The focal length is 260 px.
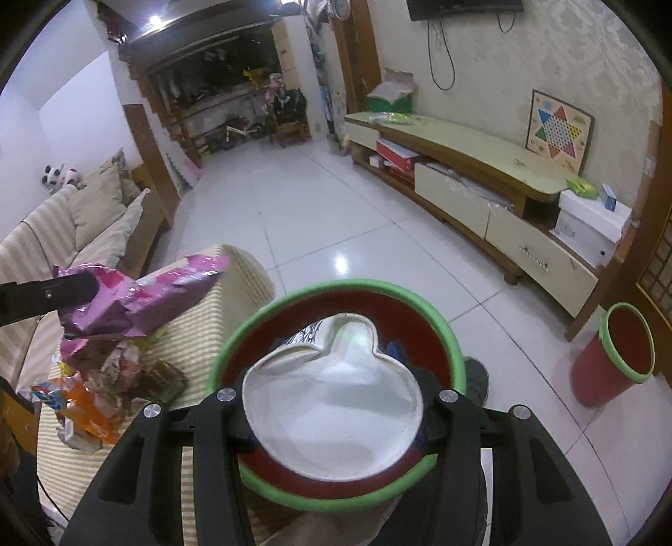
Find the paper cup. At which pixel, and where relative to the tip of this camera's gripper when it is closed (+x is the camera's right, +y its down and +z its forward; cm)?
(336, 378), offset (-0.1, -0.9, -5.7)

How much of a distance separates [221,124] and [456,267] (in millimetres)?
4460

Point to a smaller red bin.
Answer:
(622, 357)

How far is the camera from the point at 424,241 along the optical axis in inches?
42.66

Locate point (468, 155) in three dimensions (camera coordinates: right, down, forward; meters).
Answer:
(0.482, -0.464, 0.772)

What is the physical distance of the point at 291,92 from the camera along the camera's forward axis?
232.2 cm

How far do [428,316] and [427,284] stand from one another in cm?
71.3

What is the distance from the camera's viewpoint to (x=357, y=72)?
1.70m

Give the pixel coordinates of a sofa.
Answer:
[63, 234]

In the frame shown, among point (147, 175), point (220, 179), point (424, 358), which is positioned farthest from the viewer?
point (220, 179)

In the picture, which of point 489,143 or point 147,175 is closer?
point 489,143

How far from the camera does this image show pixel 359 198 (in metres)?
1.45

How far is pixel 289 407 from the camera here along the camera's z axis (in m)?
0.07

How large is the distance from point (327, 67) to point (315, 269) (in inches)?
103.04

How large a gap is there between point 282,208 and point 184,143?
256.7 cm

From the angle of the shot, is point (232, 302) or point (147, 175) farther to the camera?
point (147, 175)

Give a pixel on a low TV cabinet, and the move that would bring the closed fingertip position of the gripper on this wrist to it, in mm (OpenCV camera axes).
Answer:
[483,167], offset (509, -438, 604)

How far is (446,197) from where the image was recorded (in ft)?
3.33

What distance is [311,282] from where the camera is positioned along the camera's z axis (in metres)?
1.01

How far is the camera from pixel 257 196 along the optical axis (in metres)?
1.77

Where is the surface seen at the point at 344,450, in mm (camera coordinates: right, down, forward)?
(2, 48, 62)
